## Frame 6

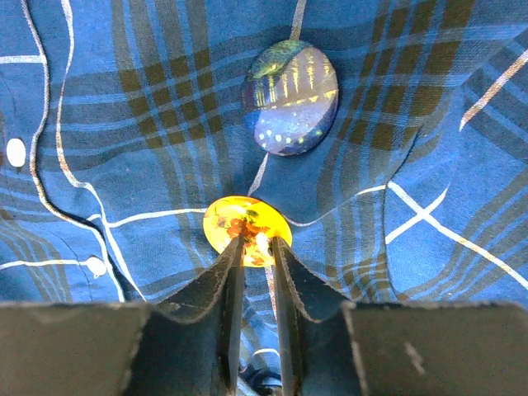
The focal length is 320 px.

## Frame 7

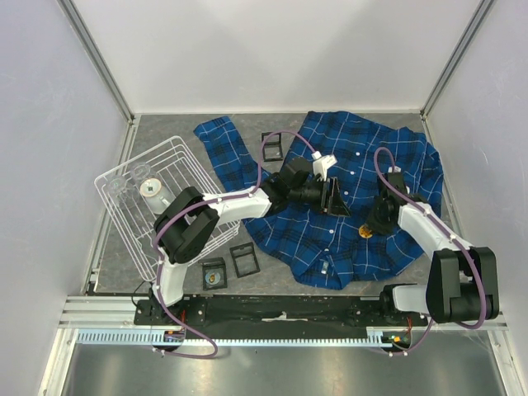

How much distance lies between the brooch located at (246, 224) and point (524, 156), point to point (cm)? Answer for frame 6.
11.7 centimeters
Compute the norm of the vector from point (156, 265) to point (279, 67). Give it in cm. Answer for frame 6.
12.7 centimeters
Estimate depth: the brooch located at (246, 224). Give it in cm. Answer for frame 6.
14.4 centimeters
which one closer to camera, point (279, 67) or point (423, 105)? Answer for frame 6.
point (423, 105)
